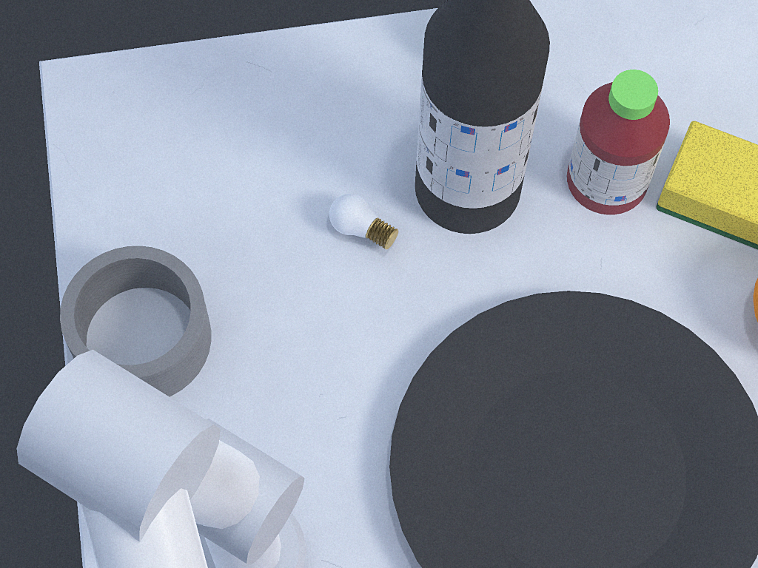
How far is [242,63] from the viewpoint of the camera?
113.0 cm

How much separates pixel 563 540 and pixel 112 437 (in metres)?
0.46

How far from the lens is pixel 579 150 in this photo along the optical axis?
1.04 meters

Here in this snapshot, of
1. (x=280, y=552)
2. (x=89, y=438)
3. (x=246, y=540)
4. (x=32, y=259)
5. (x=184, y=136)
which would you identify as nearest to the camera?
(x=89, y=438)

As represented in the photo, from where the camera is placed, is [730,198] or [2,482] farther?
[2,482]

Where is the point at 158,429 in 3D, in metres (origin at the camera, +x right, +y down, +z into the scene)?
(-0.086, 0.057, 0.599)

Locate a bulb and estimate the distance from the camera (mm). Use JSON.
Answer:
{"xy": [360, 220], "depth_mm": 1051}

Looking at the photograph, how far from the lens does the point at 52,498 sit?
1.88 meters

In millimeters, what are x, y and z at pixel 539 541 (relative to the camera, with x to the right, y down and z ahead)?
(103, 166, 980)

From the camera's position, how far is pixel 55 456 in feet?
1.98

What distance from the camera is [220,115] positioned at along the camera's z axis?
1.11 metres

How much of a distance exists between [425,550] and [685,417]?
19.8 cm

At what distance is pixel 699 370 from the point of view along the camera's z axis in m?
1.02

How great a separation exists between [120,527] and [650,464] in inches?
19.09

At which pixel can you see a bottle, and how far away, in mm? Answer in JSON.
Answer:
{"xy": [618, 143], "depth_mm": 1000}

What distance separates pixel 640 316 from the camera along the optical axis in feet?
3.38

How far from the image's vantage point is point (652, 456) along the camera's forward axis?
100.4 cm

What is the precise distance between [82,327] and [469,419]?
0.875 feet

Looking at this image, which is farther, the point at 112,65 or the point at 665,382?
the point at 112,65
